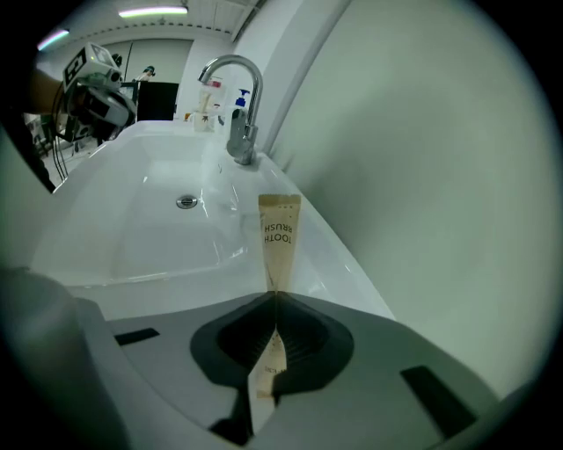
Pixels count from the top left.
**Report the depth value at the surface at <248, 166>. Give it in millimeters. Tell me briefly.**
Looks like 355 millimeters.

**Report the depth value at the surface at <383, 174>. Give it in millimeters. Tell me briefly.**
Looks like 238 millimeters.

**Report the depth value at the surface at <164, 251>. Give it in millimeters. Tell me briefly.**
Looks like 237 millimeters.

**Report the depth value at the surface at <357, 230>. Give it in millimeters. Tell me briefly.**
Looks like 299 millimeters.

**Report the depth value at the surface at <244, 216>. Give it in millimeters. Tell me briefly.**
Looks like 239 millimeters.

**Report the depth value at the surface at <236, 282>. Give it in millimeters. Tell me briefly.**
Looks like 157 millimeters.

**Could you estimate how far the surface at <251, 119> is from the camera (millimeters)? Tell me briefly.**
282 millimeters, roughly.

